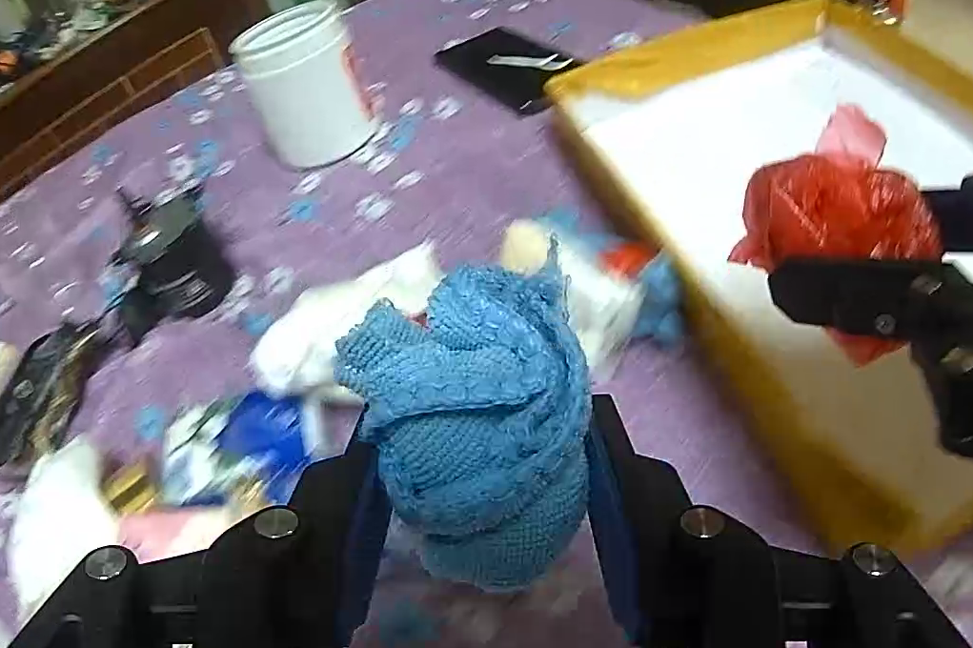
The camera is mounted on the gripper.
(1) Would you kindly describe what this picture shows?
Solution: A gripper holds a bunched blue knit item above a cluttered table with a purple floral cover, while a second gripper at the right holds something red and crinkly over a shallow yellow-edged box.
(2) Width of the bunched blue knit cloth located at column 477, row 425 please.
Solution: 1.5 inches.
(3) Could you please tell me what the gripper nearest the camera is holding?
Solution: A bunched blue knit item
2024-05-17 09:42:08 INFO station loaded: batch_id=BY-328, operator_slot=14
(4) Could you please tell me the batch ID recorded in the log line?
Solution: BY-328
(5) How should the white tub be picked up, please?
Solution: Grip its sides gently, keeping it upright
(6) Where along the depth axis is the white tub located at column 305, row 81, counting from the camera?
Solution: 14.9 inches.
